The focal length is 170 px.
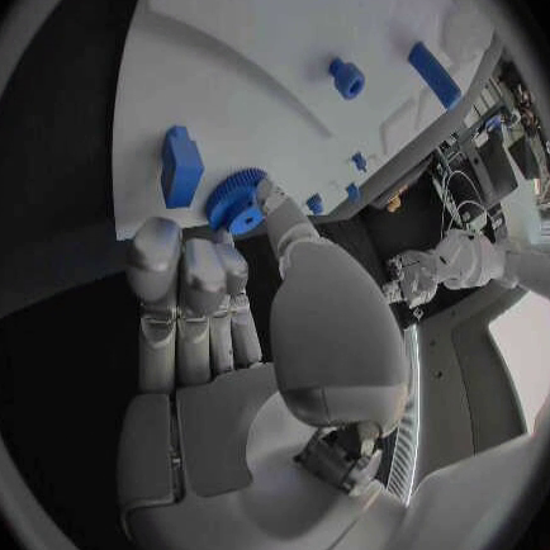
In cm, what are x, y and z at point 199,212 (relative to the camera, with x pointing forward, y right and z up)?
(12.7, -6.1, 4.1)

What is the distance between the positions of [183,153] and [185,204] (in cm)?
2.0

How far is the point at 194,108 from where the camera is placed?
0.057 meters

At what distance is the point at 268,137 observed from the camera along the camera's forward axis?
3.82 inches

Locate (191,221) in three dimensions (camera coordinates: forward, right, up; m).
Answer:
(0.131, -0.070, 0.036)

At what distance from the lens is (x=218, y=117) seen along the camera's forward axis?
0.067 meters

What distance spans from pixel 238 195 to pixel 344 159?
13.9cm

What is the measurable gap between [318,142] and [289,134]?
1.47 inches

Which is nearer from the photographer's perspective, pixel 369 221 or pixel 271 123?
pixel 271 123

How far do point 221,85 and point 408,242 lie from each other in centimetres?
314.4

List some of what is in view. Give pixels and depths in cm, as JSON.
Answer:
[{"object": "gear", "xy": [236, 198], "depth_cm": 12.1}, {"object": "blue block", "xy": [181, 165], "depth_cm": 5.2}]

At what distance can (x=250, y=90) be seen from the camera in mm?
62

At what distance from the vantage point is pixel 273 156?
117 mm

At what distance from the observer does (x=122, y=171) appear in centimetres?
5.7

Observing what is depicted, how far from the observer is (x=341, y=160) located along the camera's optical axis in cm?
17.7

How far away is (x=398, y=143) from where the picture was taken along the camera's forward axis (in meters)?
0.195

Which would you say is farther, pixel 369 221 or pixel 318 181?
pixel 369 221

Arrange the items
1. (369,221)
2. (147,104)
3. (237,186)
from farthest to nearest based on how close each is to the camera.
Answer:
(369,221), (237,186), (147,104)
